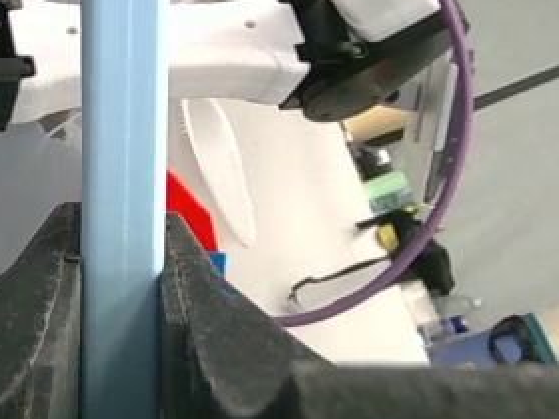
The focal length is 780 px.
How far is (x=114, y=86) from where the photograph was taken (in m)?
0.107

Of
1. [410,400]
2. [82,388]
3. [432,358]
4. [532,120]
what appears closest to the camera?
[410,400]

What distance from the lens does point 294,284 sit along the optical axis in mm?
2513

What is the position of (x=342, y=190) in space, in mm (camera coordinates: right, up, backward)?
(198, 65, -2649)

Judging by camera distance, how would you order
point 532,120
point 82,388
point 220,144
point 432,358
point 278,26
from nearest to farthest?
point 82,388 < point 278,26 < point 220,144 < point 432,358 < point 532,120

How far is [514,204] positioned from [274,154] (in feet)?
2.693

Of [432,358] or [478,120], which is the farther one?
[478,120]

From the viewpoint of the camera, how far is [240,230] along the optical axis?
1277mm

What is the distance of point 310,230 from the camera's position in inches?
101.98

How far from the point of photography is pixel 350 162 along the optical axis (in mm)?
2703

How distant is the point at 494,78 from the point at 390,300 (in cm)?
109.4

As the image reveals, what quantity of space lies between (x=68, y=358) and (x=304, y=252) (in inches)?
97.53

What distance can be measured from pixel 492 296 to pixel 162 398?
2694mm

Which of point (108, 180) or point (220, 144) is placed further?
point (220, 144)

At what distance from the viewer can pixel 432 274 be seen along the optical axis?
8.484 feet

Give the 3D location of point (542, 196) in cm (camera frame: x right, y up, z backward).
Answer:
(86.3, 5.1, -282.4)

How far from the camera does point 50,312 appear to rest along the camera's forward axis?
0.090 m

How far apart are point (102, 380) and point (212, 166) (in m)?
1.267

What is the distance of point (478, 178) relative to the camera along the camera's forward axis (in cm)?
291.1

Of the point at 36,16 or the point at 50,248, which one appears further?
the point at 36,16

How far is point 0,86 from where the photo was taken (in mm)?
414

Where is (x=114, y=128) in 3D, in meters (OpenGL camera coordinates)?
(-0.023, 0.011, -0.108)

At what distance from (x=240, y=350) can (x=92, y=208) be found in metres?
0.036
